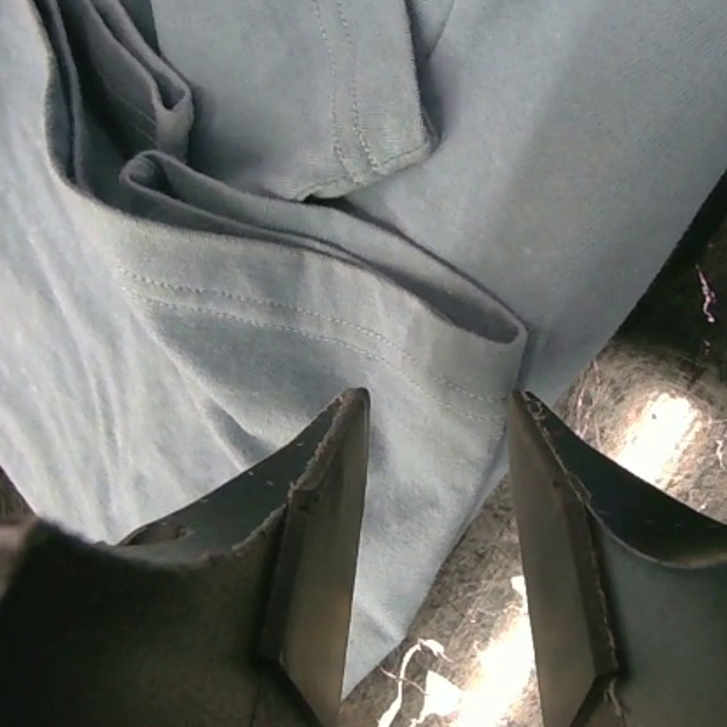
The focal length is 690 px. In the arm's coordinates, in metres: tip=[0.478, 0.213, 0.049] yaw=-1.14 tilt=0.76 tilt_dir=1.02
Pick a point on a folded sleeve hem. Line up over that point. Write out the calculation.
Folded sleeve hem: at (463, 346)
Going straight down, the gripper lands at: (453, 391)
Error right in the image ~ 0.003 m
Error up in the image ~ 0.012 m
Image right, in the arm's axes = (cos(yaw), sin(yaw)) = (cos(-1.14), sin(-1.14)) = (0.418, -0.909)
Image up, in the arm's axes = (-sin(yaw), cos(yaw)) = (0.909, 0.418)
Move = error right * image right + error up * image up = 0.003 * (0.418, -0.909) + 0.012 * (0.909, 0.418) = (0.012, 0.002) m
Goal = tip + move = (0.478, 0.213) + (0.012, 0.002) = (0.490, 0.215) m
Distance to move = sqrt(0.012**2 + 0.002**2) = 0.012 m
Lined up already (within 0.02 m)? 0.012 < 0.02, so yes
